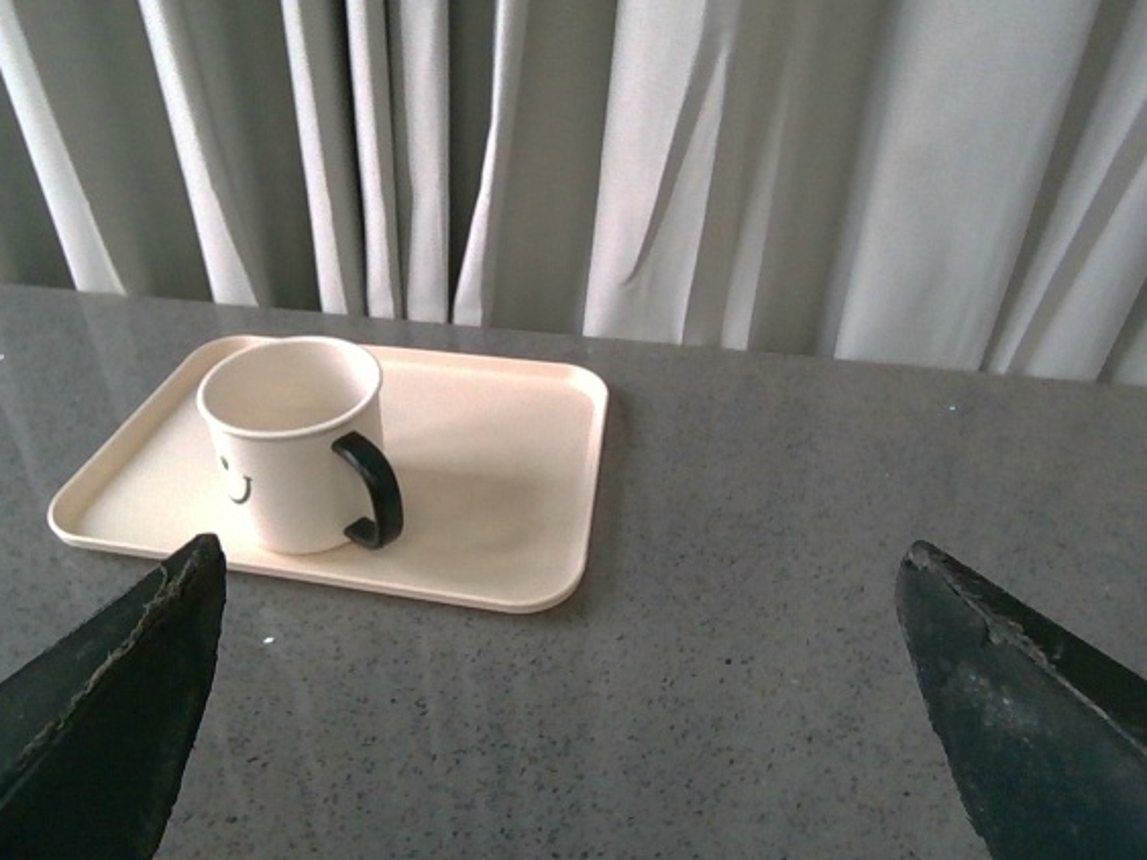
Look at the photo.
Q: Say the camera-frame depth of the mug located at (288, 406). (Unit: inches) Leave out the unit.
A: 18.5
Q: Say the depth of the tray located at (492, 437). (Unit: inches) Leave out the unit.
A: 20.8
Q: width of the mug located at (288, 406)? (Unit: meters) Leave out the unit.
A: 0.082
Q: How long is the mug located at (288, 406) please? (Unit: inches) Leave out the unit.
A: 4.8
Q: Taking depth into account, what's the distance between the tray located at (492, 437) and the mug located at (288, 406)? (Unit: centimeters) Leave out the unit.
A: 13.3
